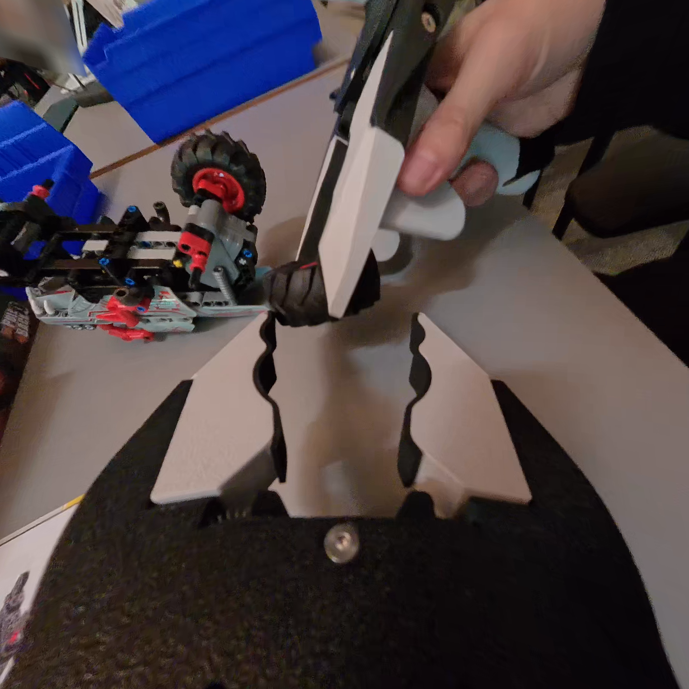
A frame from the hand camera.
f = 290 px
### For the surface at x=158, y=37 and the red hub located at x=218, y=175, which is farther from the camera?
The surface at x=158, y=37.

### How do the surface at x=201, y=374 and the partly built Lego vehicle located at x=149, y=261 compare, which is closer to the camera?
The surface at x=201, y=374.

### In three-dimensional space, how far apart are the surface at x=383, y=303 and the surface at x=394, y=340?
1.2 inches.

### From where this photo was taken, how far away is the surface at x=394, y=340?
7.3 inches.

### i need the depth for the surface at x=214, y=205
6.7 inches.

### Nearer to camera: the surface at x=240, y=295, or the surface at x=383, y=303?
The surface at x=383, y=303.

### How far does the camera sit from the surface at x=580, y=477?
2.5 inches.

